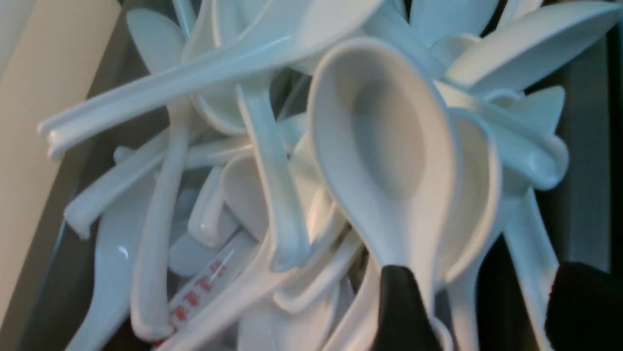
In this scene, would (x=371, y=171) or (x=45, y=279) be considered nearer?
(x=371, y=171)

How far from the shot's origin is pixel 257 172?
0.19 meters

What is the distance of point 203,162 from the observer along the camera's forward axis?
0.20 meters

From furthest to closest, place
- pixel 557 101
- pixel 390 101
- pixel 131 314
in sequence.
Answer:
1. pixel 131 314
2. pixel 557 101
3. pixel 390 101

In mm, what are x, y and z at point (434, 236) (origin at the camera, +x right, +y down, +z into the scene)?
(35, 16, 134)

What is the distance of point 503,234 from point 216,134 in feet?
0.41

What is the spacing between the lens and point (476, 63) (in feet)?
0.51

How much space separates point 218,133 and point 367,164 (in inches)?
3.33

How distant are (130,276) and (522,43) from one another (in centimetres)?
18.4

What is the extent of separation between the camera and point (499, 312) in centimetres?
16.3

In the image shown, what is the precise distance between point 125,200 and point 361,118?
123mm

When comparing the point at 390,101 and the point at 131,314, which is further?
the point at 131,314

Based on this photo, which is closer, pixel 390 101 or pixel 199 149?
pixel 390 101

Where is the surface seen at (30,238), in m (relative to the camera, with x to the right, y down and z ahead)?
(-0.152, 0.029, 0.233)

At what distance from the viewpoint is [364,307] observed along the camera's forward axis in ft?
0.52

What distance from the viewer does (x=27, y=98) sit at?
22.8 centimetres

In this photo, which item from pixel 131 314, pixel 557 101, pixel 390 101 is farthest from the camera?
pixel 131 314

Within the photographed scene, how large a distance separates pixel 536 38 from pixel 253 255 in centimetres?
13.4

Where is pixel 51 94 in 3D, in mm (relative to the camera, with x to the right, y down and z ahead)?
(-146, -48, 241)

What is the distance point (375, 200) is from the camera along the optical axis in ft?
0.47

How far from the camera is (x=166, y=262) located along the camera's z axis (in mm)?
189

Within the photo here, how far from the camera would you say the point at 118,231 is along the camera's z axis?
20.3cm

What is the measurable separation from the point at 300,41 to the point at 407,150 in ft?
0.20
